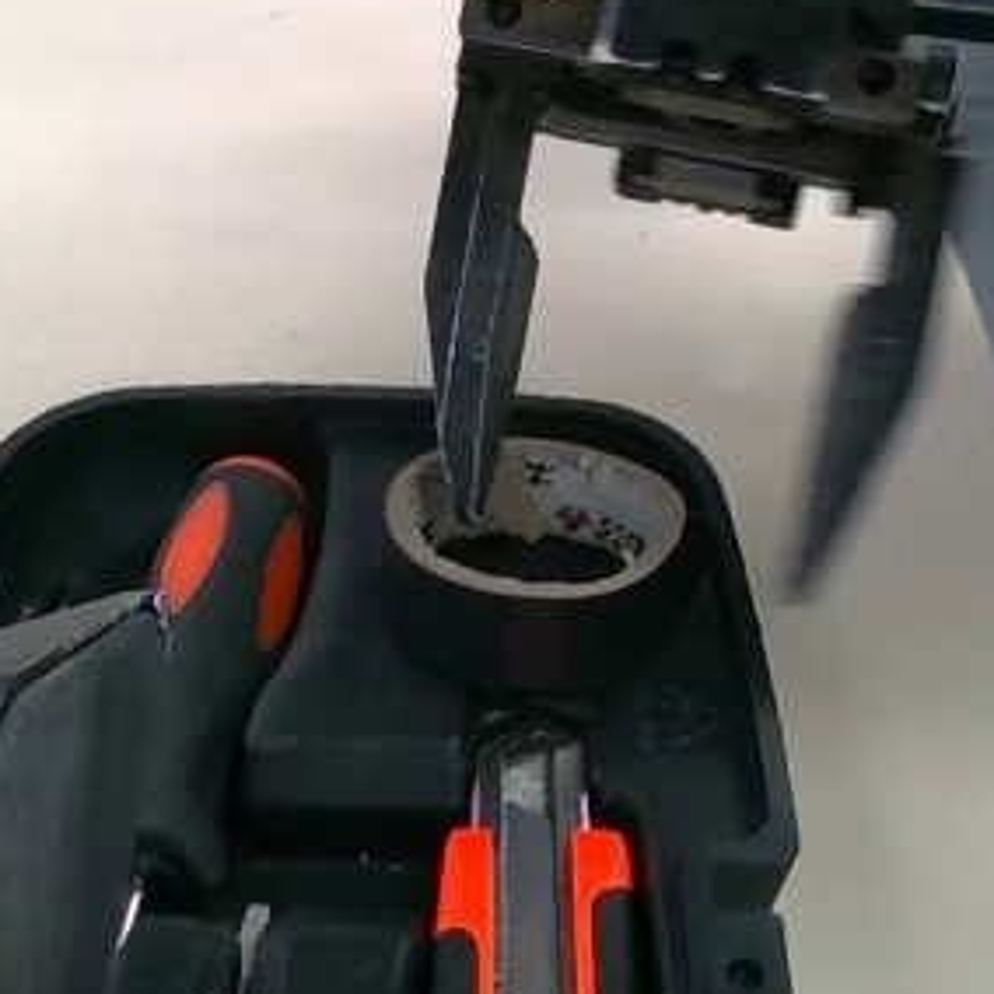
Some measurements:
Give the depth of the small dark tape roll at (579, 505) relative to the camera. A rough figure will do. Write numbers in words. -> two hundred fifty-six millimetres
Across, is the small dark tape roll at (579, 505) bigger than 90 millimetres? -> nope
